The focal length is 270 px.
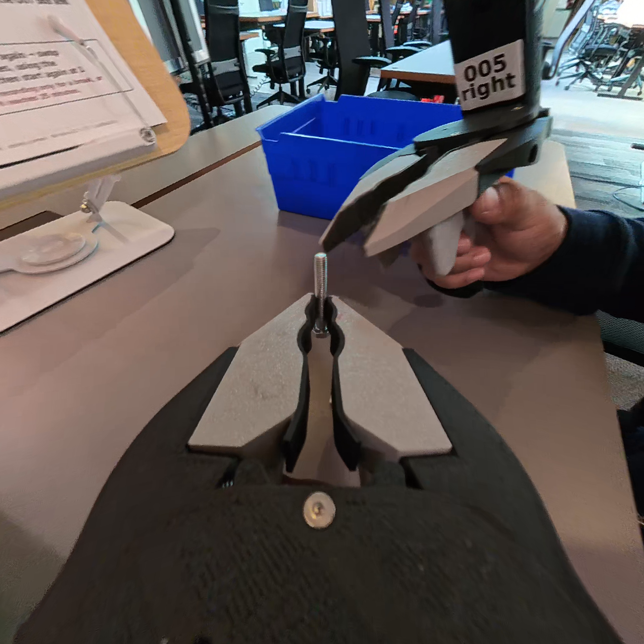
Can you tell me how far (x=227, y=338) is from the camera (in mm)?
247

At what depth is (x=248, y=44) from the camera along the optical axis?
369.8cm

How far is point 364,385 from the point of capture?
0.265 feet

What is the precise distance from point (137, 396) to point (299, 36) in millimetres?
4317

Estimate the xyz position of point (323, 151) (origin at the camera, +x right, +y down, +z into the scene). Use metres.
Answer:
(0.002, -0.193, 0.306)

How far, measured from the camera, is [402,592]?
4.1cm

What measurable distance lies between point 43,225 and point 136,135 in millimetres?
238

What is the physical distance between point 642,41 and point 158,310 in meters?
6.909

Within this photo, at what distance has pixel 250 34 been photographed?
261.7 centimetres

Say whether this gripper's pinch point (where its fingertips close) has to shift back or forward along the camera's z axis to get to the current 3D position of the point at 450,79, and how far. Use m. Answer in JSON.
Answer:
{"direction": "forward", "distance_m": 1.173}

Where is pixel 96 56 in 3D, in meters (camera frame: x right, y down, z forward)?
(-0.196, -0.231, 0.235)

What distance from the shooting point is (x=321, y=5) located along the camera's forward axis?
4.944 m

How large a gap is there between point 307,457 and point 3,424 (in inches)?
8.73

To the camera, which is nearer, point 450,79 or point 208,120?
point 208,120

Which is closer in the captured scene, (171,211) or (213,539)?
(213,539)

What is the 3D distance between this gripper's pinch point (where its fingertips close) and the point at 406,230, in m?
0.056

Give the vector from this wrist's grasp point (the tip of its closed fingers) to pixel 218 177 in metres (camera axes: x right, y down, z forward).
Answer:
(-0.180, -0.237, 0.320)

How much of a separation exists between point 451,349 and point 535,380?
0.067m

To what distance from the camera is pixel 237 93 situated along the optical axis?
8.678 ft

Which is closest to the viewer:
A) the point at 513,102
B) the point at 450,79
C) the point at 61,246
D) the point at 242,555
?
the point at 242,555

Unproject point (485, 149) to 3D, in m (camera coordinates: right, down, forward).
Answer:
(0.084, -0.089, 0.139)

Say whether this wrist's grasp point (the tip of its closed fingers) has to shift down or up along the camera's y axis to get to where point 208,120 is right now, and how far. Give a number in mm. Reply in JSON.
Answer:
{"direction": "up", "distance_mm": 565}

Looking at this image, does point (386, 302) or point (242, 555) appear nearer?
point (242, 555)

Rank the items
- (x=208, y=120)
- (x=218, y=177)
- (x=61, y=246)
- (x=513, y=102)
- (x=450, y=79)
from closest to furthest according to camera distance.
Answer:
(x=513, y=102) < (x=61, y=246) < (x=218, y=177) < (x=208, y=120) < (x=450, y=79)

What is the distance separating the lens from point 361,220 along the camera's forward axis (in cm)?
15.2

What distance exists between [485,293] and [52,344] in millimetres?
421

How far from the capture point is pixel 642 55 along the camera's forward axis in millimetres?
3797
